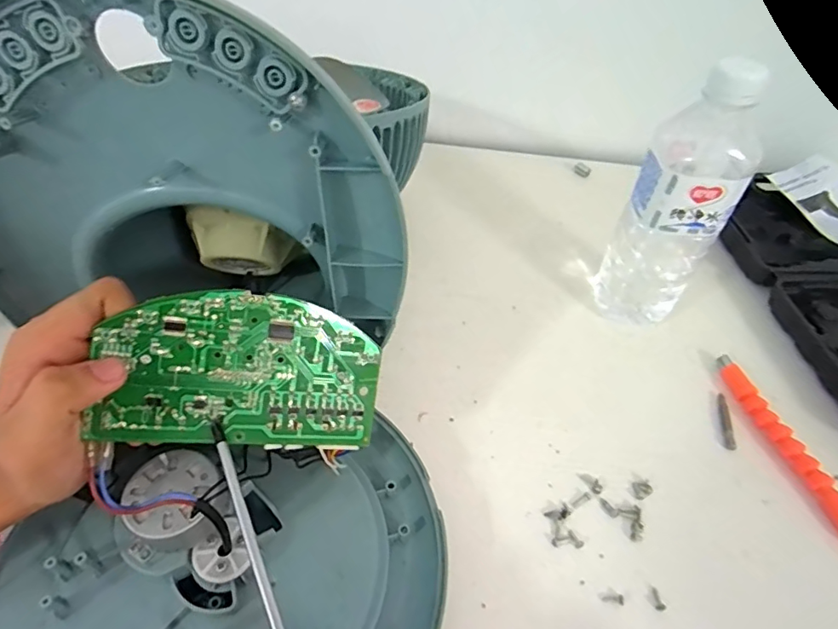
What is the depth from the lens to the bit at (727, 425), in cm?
38.3
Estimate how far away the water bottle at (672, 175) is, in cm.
39.3
